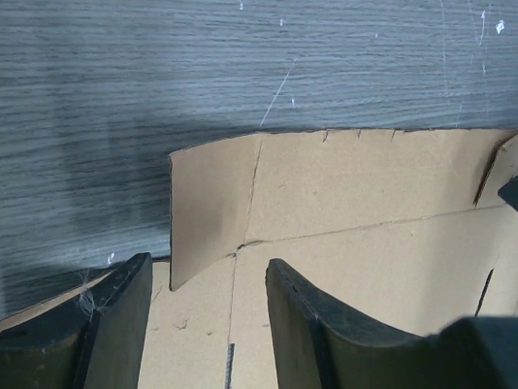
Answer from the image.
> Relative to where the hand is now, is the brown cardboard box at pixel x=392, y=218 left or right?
right
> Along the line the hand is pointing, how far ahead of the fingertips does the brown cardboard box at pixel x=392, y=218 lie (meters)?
approximately 0.070 m
